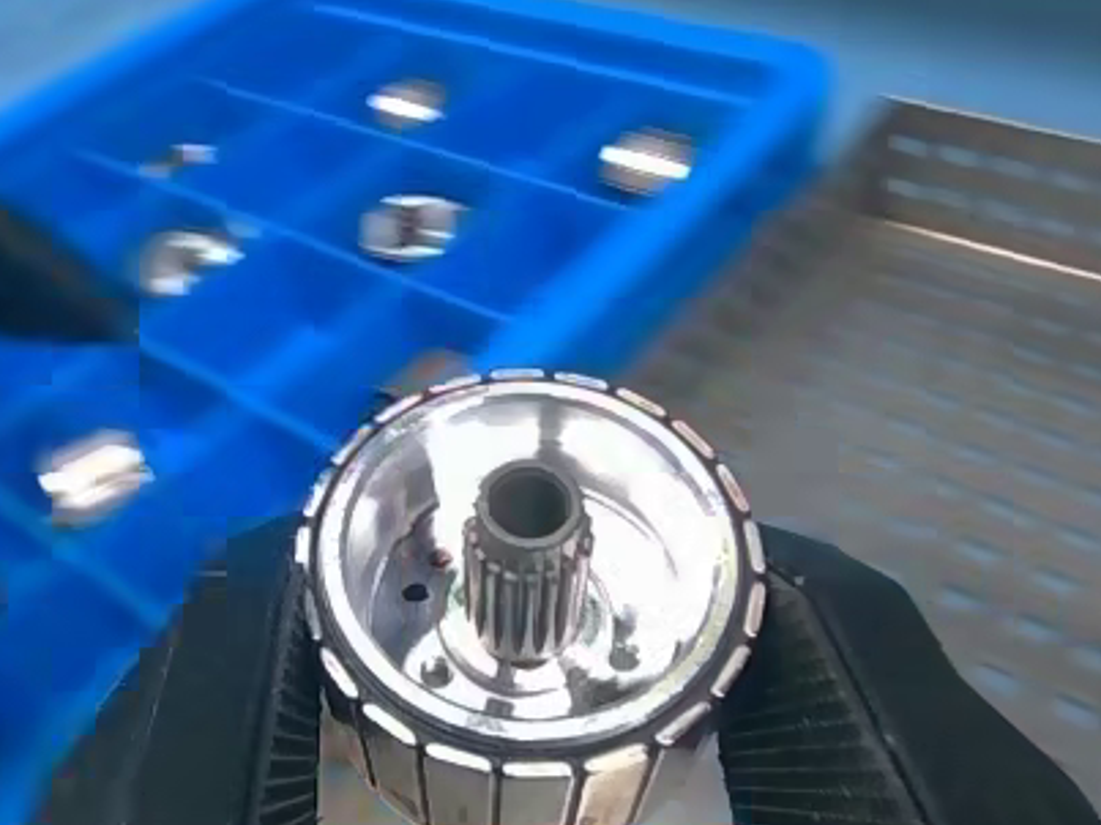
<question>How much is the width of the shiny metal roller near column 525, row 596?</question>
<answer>3.5 cm</answer>
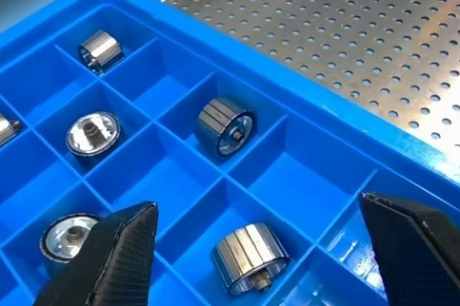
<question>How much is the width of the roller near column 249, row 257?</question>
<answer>3.2 cm</answer>
